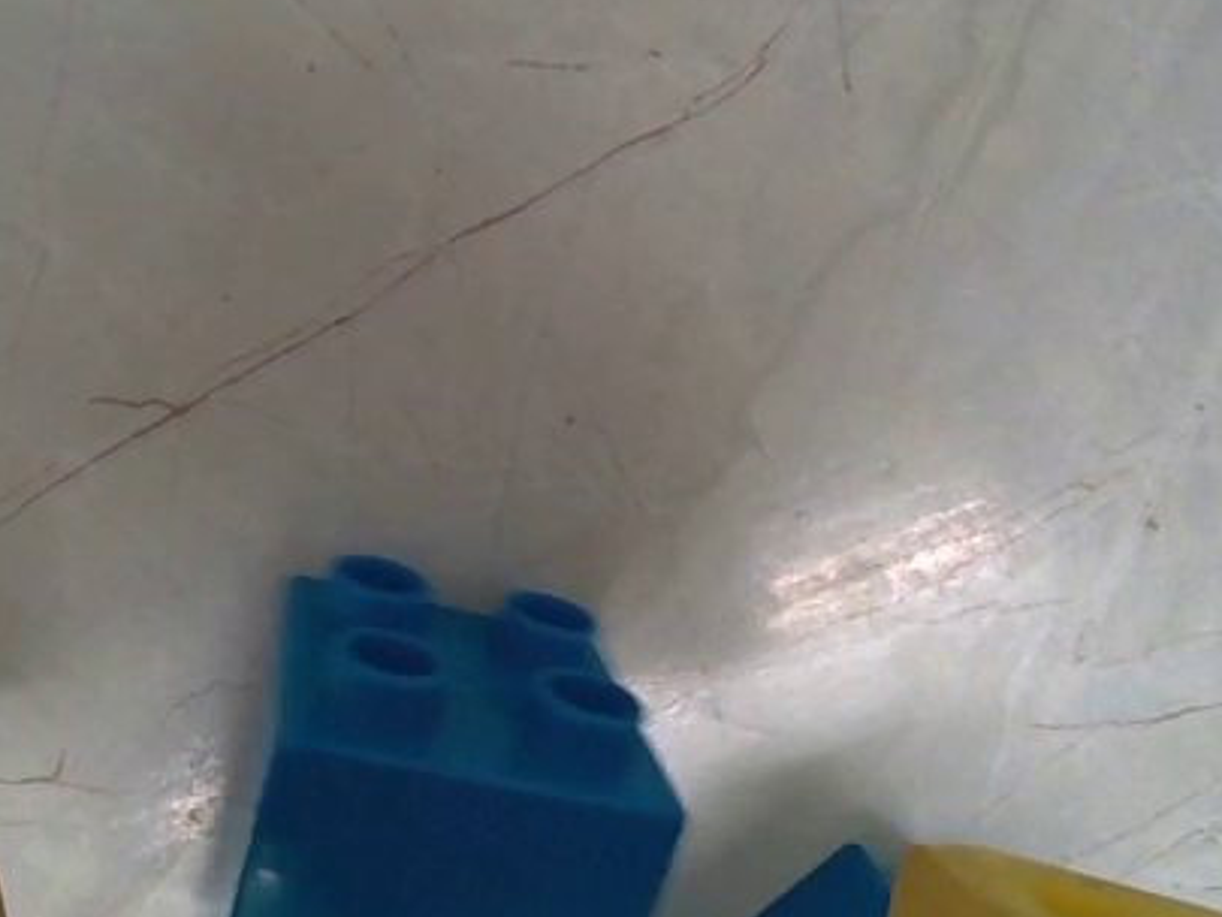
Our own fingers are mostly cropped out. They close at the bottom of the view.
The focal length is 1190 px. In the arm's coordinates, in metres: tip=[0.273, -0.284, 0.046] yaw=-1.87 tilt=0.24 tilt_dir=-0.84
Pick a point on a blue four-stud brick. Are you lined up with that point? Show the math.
Blue four-stud brick: pixel (457, 855)
Spot straight below the gripper: (448, 910)
Error right in the image ≈ 0.001 m
Error up in the image ≈ 0.007 m
Image right, in the arm's axes = (cos(yaw), sin(yaw)) = (cos(-1.87), sin(-1.87)) = (-0.295, -0.956)
Image up, in the arm's axes = (-sin(yaw), cos(yaw)) = (0.956, -0.295)
Move = error right × image right + error up × image up = 0.001 × (-0.295, -0.956) + 0.007 × (0.956, -0.295) = (0.006, -0.003) m
Goal = tip + move = (0.273, -0.284) + (0.006, -0.003) = (0.279, -0.287) m
Length of the move = √(0.006² + (-0.003)²) = 0.007 m
Lined up (within 0.02 m)? 0.007 < 0.02, so yes
